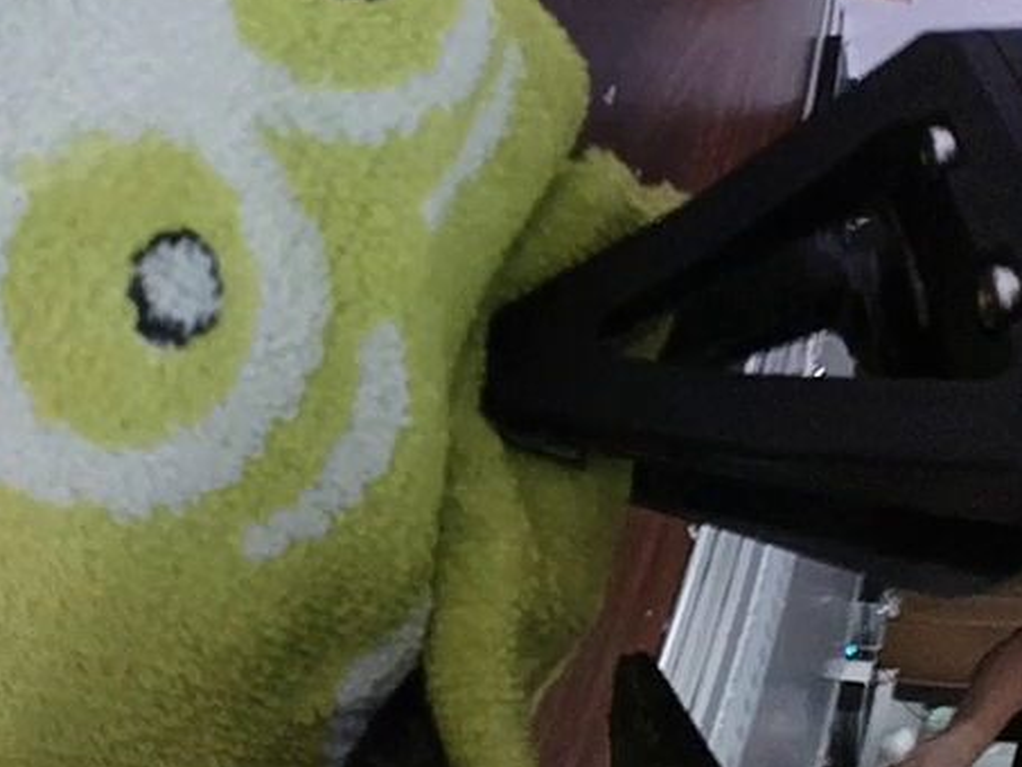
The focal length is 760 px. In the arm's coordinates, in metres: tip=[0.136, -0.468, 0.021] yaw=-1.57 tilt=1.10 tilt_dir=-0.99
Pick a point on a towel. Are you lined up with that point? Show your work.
Towel: at (183, 109)
Spot straight below the gripper: (530, 689)
Gap right in the picture ≈ -0.053 m
Gap up in the picture ≈ 0.063 m
Picture right, in the arm's axes = (cos(yaw), sin(yaw)) = (cos(-1.57), sin(-1.57)) = (0.001, -1.000)
Picture up, in the arm's axes = (-sin(yaw), cos(yaw)) = (1.000, 0.001)
Move = gap right × picture right + gap up × picture up = -0.053 × (0.001, -1.000) + 0.063 × (1.000, 0.001) = (0.063, 0.053) m
New position = tip + move = (0.136, -0.468) + (0.063, 0.053) = (0.199, -0.415) m
Length of the move = √(0.063² + 0.053²) = 0.082 m
Lined up (within 0.02 m)? 0.082 ≥ 0.02, so no
